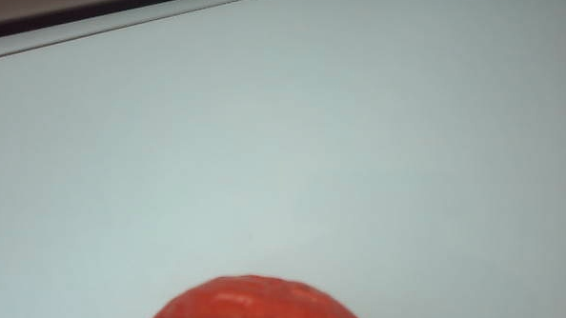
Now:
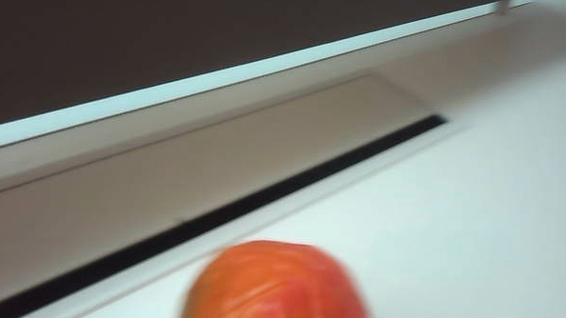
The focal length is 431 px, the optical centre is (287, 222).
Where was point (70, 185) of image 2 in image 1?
out of view
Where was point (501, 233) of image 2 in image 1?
[296, 79]
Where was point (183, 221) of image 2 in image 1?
out of view
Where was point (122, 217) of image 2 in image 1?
out of view
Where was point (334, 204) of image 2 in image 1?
[115, 37]
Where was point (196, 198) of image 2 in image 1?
out of view
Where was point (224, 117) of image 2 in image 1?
out of view
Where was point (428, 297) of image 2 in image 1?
[192, 127]
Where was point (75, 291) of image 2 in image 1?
out of view
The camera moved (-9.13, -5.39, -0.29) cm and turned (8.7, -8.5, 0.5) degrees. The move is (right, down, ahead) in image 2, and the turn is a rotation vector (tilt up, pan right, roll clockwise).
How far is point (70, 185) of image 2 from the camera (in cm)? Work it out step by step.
In image 1: out of view, so can't triangulate
Depth ~ 26.3 cm
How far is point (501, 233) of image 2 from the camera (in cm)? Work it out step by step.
In image 1: (296, 79)
Lens distortion: small
Corrected for the turn = (296, 79) rotated by (-8.7, 8.5, -0.5) degrees = (358, 147)
Parallax in x = 358 - 501 = -143 px
Pixels from centre = 358 - 287 = 71 px
Depth = (focal length * move right - pixels from centre * move ahead) / parallax = (431 * (-9.13) - 71 * (-0.29)) / (-143) = (-3935.03 - (-20.59)) / (-143) = -3914.44 / (-143) = 27.4 cm
